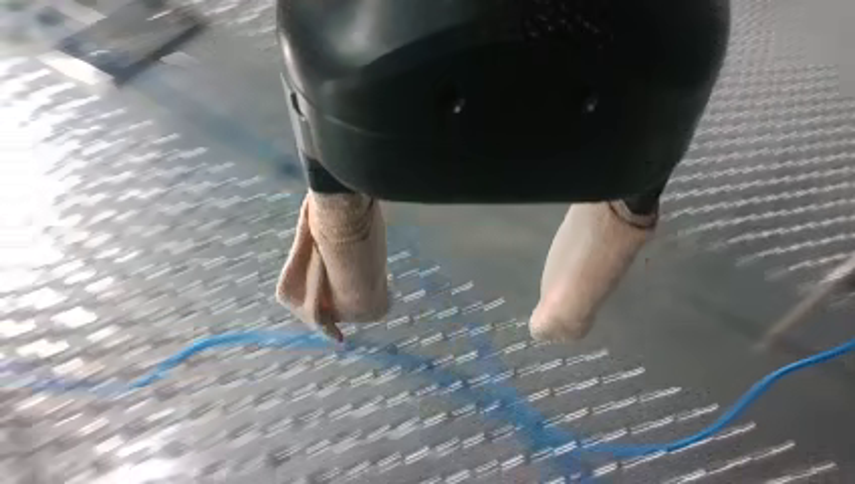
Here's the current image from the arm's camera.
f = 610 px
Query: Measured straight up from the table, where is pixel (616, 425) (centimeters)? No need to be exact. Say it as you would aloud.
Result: zero centimetres
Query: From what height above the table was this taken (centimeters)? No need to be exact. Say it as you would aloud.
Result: twenty-seven centimetres
